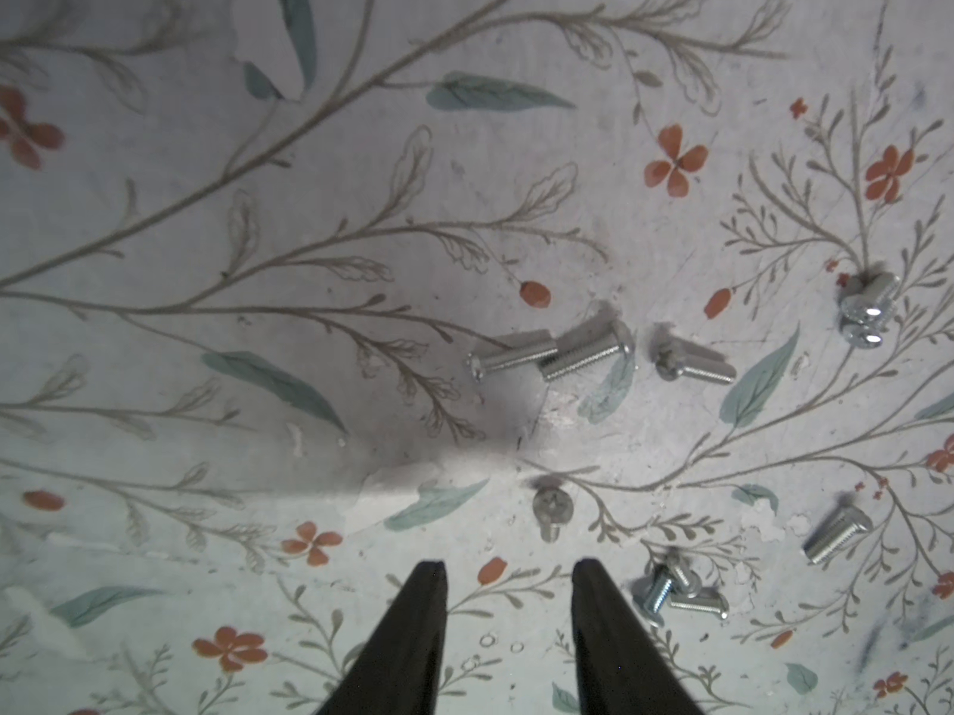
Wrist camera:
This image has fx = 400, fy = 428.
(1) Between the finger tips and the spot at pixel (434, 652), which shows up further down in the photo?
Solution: the spot at pixel (434, 652)
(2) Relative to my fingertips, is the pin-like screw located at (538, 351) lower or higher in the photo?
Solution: higher
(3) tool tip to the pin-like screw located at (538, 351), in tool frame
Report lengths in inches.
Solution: 0.2 inches to the right, 1.7 inches up, 1.2 inches forward
